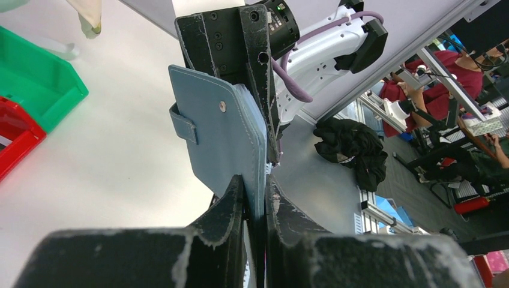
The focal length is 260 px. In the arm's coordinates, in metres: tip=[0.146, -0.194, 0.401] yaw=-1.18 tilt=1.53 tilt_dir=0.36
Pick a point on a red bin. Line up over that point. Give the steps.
Red bin: at (21, 134)
Going straight down, the gripper lands at: (131, 279)
Gap right in the picture ≈ -0.218 m
Gap up in the picture ≈ 0.181 m
Picture right, in the arm's axes = (cos(yaw), sin(yaw)) = (cos(-1.18), sin(-1.18)) = (0.381, -0.925)
Picture up, in the arm's axes = (-sin(yaw), cos(yaw)) = (0.925, 0.381)
Move = gap right · picture right + gap up · picture up = -0.218 · (0.381, -0.925) + 0.181 · (0.925, 0.381) = (0.084, 0.271) m
New position = tip + move = (0.146, -0.194) + (0.084, 0.271) = (0.230, 0.077) m
Distance to move = √(0.084² + 0.271²) = 0.284 m
Already lined up (within 0.02 m)? 0.284 ≥ 0.02, so no
